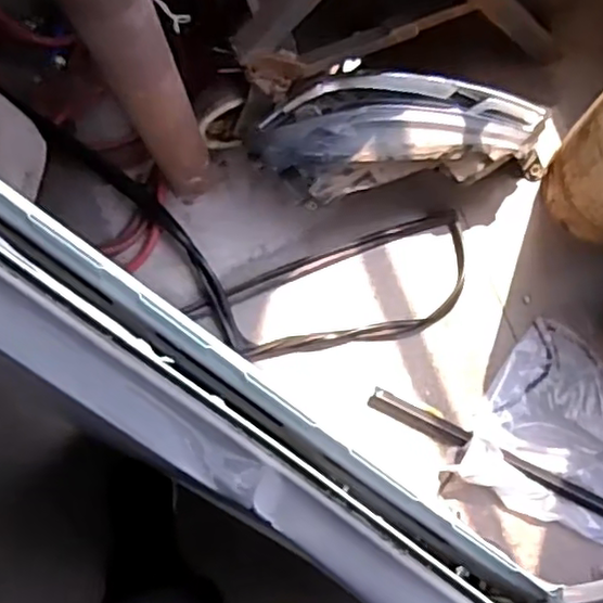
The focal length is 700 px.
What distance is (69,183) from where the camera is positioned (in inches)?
54.54

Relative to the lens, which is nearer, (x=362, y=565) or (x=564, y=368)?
(x=362, y=565)

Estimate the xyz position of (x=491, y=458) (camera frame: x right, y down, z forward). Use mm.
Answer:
(359, 296, 1263)

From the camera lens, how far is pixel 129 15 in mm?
780

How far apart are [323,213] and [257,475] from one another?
933 millimetres

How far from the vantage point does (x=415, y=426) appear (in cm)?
133.7

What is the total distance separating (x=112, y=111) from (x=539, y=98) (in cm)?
91.1

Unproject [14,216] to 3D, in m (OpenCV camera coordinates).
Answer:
(-0.206, -0.060, 0.546)

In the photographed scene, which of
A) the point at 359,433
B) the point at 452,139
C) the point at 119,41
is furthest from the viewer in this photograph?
the point at 359,433

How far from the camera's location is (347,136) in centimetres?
120.8

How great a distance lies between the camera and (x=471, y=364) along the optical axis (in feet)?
4.494

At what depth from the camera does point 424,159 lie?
1.224 metres

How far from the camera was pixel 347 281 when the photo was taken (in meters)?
1.404

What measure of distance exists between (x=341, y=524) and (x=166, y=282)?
94.2 centimetres

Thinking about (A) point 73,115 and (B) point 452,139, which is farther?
(A) point 73,115

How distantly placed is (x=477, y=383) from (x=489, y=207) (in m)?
0.360

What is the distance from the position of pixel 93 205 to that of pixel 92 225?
0.121 ft

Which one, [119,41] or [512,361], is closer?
[119,41]

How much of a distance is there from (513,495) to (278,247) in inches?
26.49

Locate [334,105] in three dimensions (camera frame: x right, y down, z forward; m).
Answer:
(0.062, -0.339, 1.239)

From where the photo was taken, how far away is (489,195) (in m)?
1.403

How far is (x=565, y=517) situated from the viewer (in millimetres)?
1304

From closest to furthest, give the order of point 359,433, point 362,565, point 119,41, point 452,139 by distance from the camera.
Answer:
1. point 362,565
2. point 119,41
3. point 452,139
4. point 359,433
